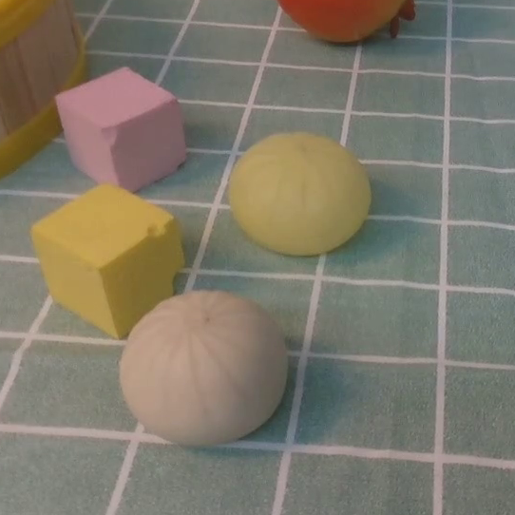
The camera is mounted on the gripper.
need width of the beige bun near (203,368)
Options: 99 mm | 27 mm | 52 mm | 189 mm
52 mm
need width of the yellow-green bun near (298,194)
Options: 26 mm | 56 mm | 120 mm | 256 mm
56 mm
